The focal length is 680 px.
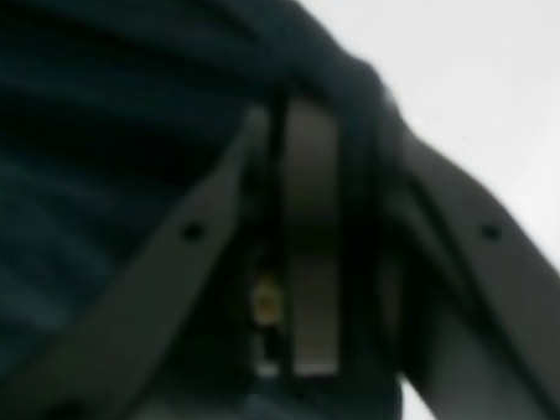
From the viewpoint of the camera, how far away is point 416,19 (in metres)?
0.429

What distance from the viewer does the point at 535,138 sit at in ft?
1.296

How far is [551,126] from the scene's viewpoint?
39.6 cm

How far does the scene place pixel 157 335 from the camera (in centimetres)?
6.9

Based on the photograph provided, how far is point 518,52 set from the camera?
0.414 meters

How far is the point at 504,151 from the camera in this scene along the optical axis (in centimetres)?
39.5

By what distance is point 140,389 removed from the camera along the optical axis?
0.206ft

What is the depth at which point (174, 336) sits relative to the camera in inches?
2.72

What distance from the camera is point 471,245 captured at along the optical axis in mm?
78

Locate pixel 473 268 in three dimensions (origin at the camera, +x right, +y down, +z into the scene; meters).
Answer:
(0.022, 0.006, 0.075)
